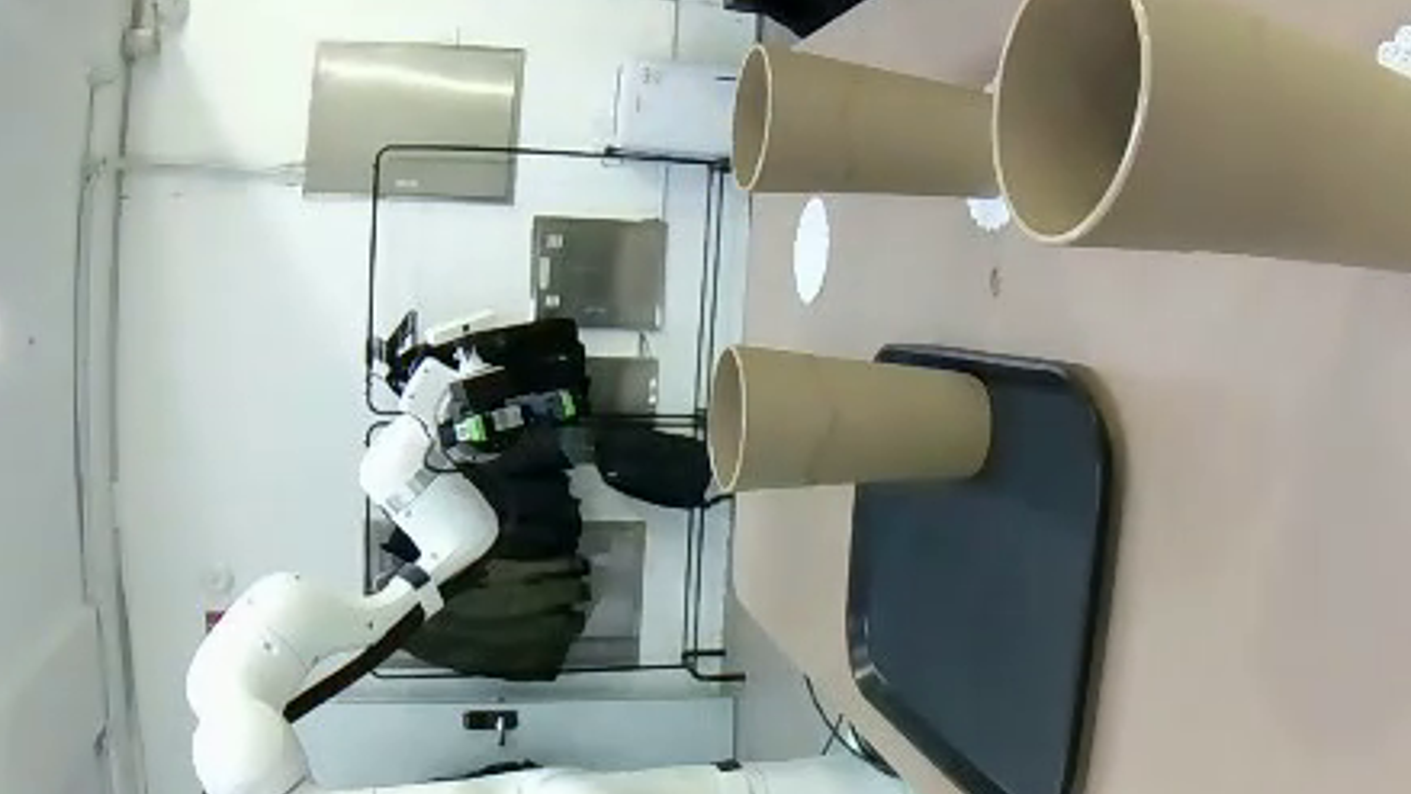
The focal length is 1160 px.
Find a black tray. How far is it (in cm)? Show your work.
Location: (978, 580)
Edge pixels: (960, 787), (999, 358)
Span in pixels = sqrt((999 - 960)^2 + (787 - 358)^2) = 431 px
Actual span: about 26.6 cm
Distance = focal length * actual span / span in pixels = 1160 * 26.6 / 431 = 71.6 cm
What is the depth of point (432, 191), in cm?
403.7
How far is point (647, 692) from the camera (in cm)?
457.9
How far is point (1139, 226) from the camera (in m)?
0.300
